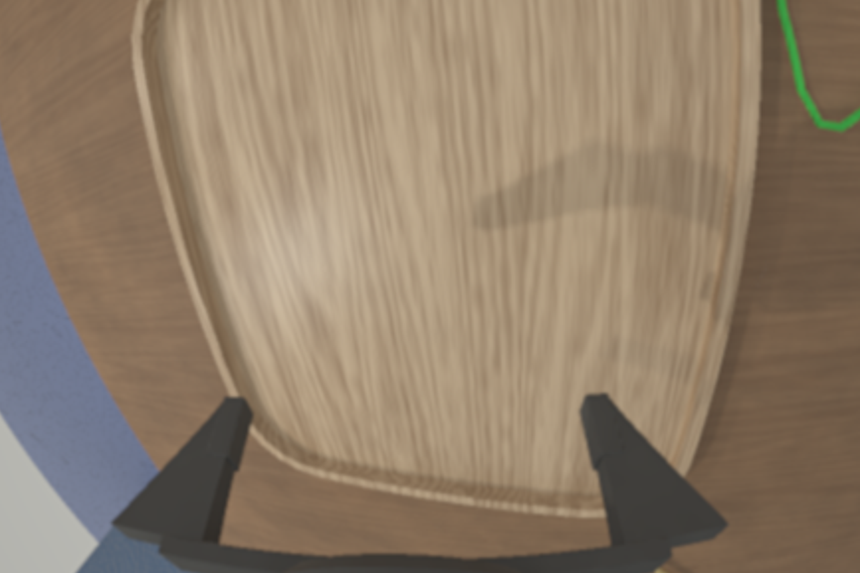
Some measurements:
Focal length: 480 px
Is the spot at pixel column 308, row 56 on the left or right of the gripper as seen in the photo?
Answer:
left
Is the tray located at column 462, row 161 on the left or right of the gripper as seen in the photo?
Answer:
right
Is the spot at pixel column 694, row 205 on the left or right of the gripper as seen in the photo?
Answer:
right
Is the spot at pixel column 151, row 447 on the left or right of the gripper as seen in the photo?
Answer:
left
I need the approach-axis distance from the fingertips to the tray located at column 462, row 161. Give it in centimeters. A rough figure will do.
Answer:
approx. 7 centimeters
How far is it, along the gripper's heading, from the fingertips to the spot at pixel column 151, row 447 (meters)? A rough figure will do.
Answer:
approx. 0.10 meters
